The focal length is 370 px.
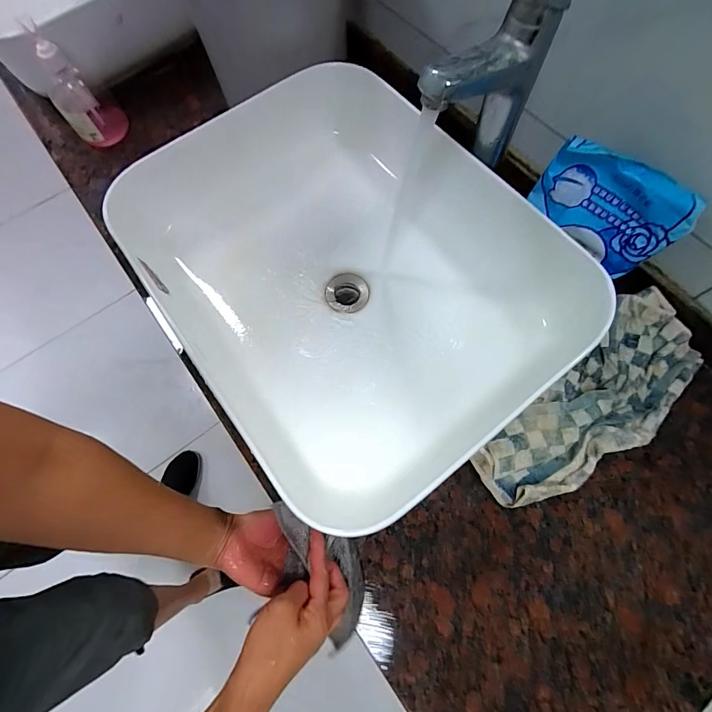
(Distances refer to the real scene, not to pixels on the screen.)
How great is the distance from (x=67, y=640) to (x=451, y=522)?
52.0cm

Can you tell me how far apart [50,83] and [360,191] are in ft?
1.63

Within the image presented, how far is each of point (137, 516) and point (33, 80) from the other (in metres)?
0.69

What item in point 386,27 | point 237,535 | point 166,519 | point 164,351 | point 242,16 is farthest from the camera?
point 164,351

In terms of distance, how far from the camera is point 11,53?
1.784ft

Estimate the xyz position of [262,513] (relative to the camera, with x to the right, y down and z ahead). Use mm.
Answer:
(-114, 192, 450)

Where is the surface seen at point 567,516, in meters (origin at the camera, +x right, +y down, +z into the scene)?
(0.245, 0.185, 0.426)

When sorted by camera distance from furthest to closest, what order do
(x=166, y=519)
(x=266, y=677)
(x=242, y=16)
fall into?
(x=242, y=16) → (x=166, y=519) → (x=266, y=677)

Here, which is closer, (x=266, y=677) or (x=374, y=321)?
(x=266, y=677)

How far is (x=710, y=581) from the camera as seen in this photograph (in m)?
0.40

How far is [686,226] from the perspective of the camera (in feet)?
1.31

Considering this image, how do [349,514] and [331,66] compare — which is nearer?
[349,514]

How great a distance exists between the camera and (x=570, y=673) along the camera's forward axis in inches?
14.83

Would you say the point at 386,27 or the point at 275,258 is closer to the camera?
the point at 275,258

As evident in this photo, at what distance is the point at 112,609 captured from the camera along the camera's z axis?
553 millimetres

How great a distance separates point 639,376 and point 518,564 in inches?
10.79

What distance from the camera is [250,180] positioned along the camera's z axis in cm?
53.2

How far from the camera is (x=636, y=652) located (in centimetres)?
38.2

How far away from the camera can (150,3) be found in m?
0.52

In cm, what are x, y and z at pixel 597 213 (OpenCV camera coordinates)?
(28.3, -16.7, 43.2)

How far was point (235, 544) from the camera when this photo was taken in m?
0.42

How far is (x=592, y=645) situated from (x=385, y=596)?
0.22m

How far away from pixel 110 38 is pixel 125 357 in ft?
3.25
